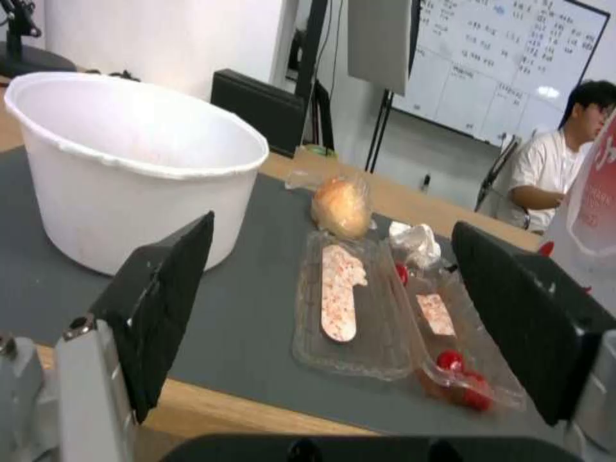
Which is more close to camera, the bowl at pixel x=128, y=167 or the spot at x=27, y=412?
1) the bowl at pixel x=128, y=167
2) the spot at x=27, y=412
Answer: 2)
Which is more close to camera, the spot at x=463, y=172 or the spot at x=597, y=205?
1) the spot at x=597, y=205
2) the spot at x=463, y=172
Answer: 1)
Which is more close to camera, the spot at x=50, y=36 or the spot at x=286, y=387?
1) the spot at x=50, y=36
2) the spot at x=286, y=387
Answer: 2)
